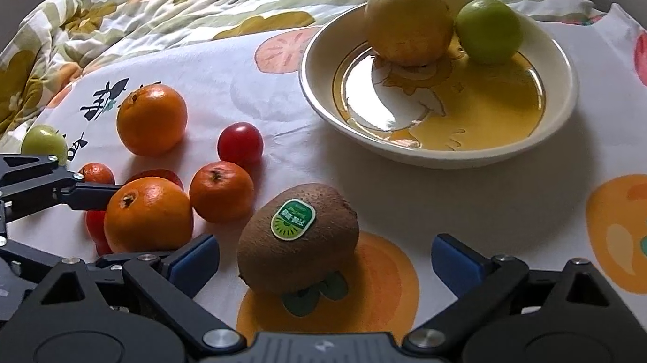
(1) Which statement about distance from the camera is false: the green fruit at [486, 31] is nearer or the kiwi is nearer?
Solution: The green fruit is nearer
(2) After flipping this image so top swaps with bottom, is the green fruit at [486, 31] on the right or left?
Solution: Right
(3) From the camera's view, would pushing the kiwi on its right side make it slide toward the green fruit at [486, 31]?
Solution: No
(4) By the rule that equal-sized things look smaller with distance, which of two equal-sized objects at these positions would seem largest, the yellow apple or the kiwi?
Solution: The kiwi
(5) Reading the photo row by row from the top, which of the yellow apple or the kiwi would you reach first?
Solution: The yellow apple
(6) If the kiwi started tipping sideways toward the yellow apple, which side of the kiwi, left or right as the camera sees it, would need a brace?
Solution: Right
